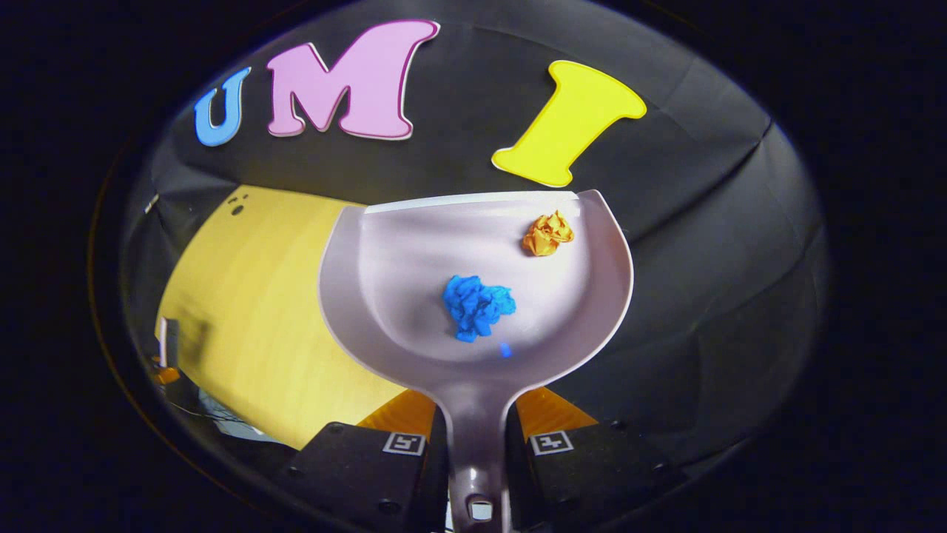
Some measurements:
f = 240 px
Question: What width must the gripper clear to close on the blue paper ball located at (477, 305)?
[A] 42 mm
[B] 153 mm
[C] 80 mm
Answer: A

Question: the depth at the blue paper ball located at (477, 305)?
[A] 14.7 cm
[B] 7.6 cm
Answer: A

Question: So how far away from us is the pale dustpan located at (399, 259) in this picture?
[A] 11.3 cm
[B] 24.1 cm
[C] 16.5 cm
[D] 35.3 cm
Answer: C

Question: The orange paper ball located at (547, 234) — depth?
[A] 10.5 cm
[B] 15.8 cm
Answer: B

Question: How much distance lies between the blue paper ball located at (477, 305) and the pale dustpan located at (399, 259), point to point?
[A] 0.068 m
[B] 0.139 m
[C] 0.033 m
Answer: A

